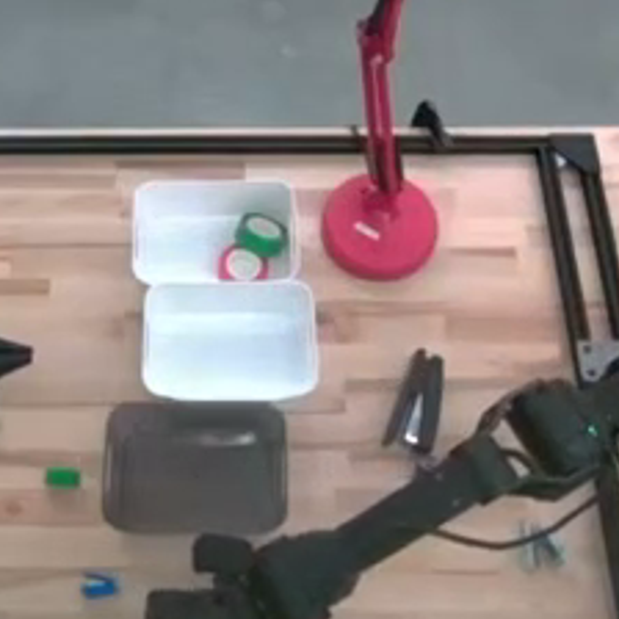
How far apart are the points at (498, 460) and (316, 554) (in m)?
0.16
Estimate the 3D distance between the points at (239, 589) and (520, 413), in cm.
27.7
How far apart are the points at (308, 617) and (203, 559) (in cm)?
20.6
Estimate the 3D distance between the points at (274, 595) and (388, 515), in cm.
11.3
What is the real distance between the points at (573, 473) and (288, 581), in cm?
24.5
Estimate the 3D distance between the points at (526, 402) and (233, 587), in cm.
29.0
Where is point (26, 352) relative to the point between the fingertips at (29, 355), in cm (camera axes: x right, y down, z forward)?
-0.3, -0.3, -0.1
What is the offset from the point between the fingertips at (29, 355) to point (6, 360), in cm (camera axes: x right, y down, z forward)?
-1.9, 0.4, -1.4
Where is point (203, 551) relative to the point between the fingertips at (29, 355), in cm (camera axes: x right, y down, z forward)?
17.6, 19.8, -0.3
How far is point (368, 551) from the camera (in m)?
0.70
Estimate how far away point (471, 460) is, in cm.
68.0
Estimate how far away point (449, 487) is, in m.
0.69
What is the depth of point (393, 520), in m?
0.70
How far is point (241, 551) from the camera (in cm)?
89.9
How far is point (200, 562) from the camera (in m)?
0.89
